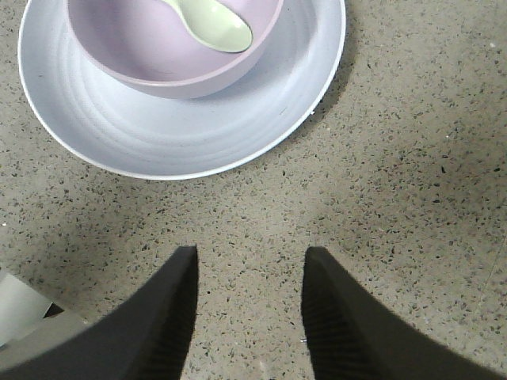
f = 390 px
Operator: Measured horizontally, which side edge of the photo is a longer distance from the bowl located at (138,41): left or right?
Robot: Right.
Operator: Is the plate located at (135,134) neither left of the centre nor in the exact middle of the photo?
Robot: No.
